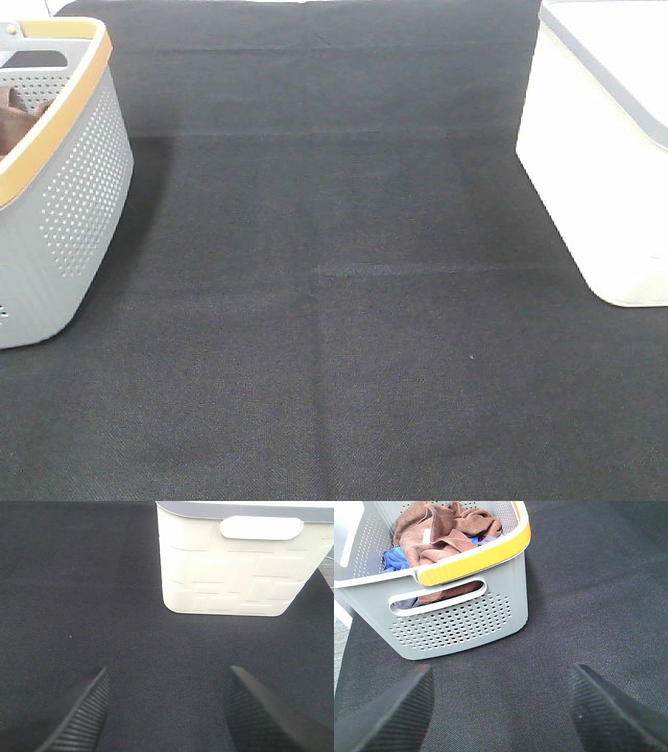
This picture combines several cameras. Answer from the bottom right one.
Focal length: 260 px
Query: How far is the grey basket near 464,624 beyond where the jaws currently end, along the gripper axis? Tell me briefly.
Result: 9.5 in.
Query: gripper axis vs the grey basket near 464,624: inside 1.6 in?
Result: No.
